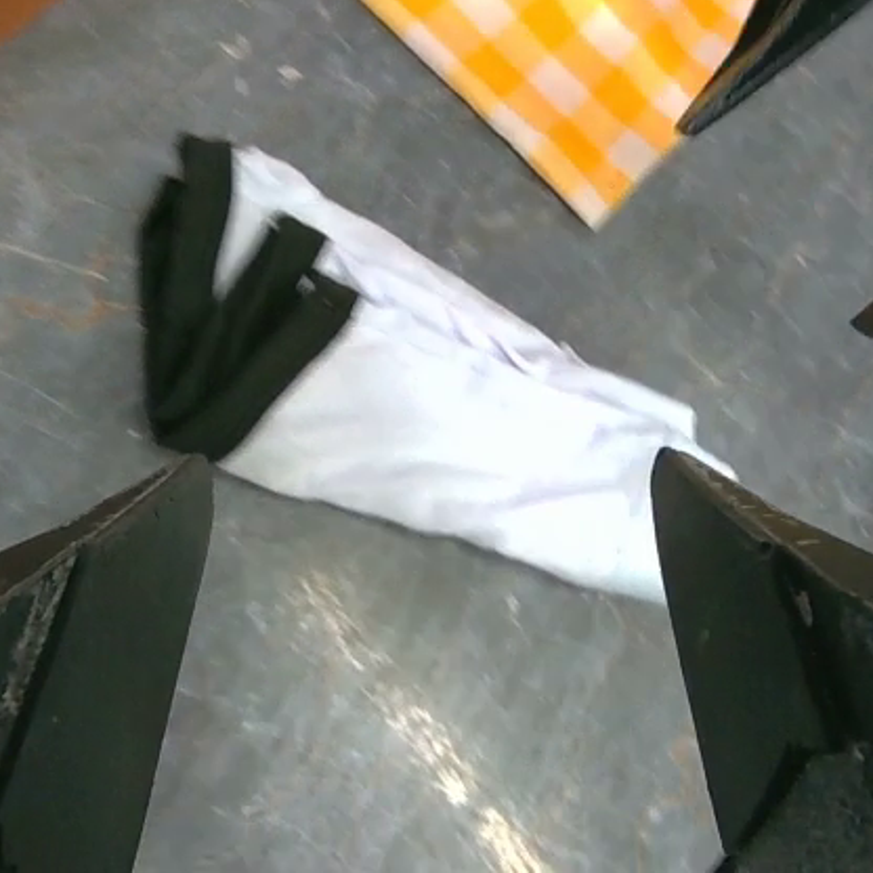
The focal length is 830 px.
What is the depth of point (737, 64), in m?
0.235
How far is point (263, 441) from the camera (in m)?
0.277
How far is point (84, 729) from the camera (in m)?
0.097
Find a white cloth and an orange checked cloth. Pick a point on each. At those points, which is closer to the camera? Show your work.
White cloth: at (443, 420), depth ≈ 29.5 cm
Orange checked cloth: at (580, 45), depth ≈ 41.3 cm
Comparison: 29.5 < 41.3
Closer to the camera: white cloth
